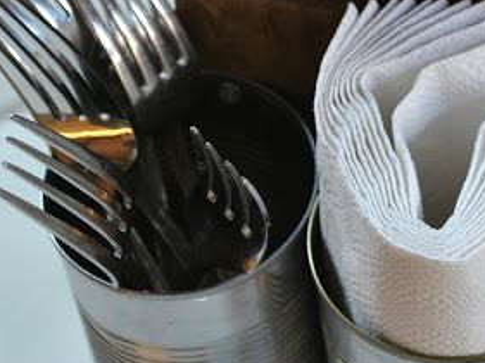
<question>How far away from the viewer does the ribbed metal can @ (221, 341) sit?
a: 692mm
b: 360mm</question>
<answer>a: 692mm</answer>
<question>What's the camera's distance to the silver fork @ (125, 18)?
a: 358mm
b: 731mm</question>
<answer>b: 731mm</answer>
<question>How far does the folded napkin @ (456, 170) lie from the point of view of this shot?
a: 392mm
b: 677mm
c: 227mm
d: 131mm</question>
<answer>b: 677mm</answer>
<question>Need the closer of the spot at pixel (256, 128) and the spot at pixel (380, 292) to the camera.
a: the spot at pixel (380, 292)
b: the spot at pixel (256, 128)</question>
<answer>a: the spot at pixel (380, 292)</answer>
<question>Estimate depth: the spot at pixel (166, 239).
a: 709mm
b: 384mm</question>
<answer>a: 709mm</answer>
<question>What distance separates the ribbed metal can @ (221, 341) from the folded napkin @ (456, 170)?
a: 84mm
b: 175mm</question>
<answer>a: 84mm</answer>
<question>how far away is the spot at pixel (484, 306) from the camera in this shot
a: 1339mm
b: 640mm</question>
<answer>b: 640mm</answer>
